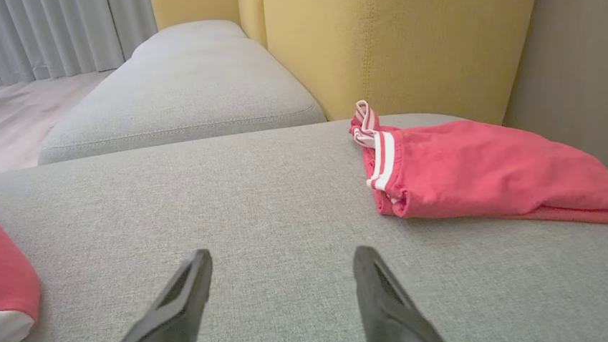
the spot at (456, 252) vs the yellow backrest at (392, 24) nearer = the spot at (456, 252)
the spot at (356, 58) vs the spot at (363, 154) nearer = the spot at (363, 154)
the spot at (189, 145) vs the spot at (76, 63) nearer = the spot at (189, 145)
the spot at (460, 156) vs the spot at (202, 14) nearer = the spot at (460, 156)
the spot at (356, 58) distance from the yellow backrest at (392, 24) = 7.3 cm
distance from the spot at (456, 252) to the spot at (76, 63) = 414.5 cm
